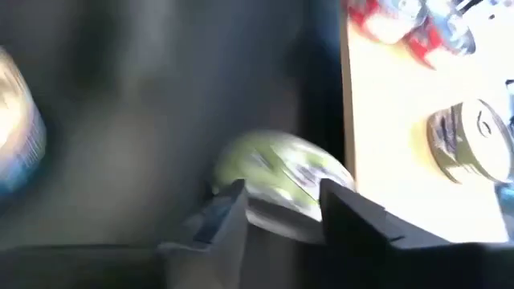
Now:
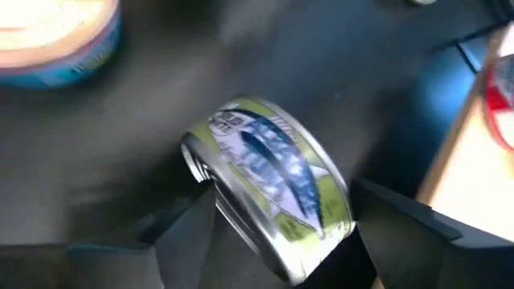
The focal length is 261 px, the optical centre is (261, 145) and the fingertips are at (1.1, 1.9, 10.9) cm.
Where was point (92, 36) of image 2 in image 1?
[26, 138]
